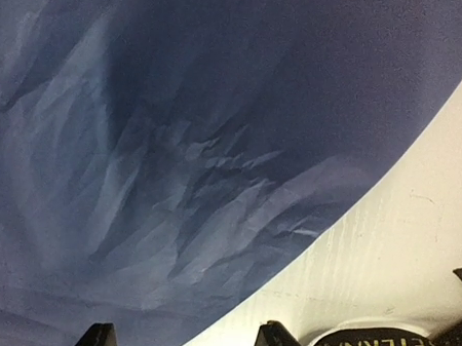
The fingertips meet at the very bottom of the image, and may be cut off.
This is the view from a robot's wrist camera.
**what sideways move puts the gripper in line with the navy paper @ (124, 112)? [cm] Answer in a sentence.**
Compared with the fingertips, the navy paper @ (124, 112) sits off to the side by 2.4 cm left.

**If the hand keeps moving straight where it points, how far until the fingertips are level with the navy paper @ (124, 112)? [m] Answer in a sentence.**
For the fingertips to be even with the navy paper @ (124, 112), the arm must advance 0.063 m.

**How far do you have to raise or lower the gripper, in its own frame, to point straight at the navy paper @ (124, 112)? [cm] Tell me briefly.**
You'd move 4.6 cm up.

